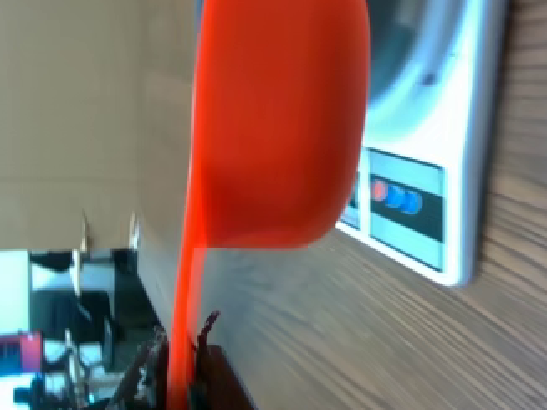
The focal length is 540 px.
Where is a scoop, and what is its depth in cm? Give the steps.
Location: (280, 81)
Endpoints: (188, 193), (341, 208)
Apparent size = √((341 − 188)² + (208 − 193)²) = 154 px
Actual size ≈ 2.7 cm
Depth = focal length × actual size ÷ apparent size = 540 × 2.7 ÷ 154 = 9.5 cm
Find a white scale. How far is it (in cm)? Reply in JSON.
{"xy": [419, 196], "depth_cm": 28.1}
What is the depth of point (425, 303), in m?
0.30
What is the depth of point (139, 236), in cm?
115.9
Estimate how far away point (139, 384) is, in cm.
7.6
